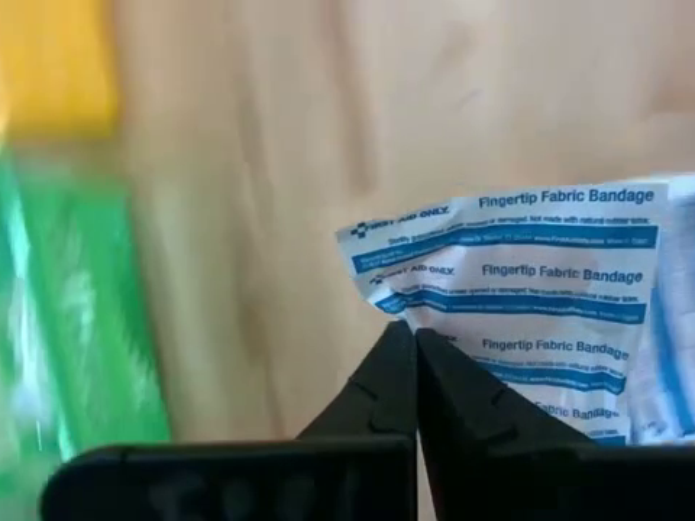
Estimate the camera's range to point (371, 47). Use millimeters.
It's roughly 162 millimeters from the lens.
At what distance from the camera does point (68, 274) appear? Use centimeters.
That's 16.8 centimeters.
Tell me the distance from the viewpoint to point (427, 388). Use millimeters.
About 85 millimeters.
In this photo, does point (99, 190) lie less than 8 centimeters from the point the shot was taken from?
No.
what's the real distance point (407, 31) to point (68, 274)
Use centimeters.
About 14.4 centimeters.
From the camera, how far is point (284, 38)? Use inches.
Estimated at 6.8 inches.
